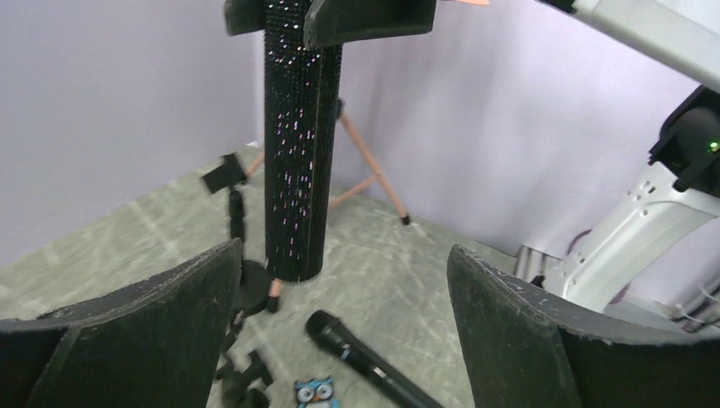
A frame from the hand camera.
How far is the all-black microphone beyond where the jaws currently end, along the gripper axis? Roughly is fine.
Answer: ~11 centimetres.
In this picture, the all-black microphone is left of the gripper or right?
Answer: Left.
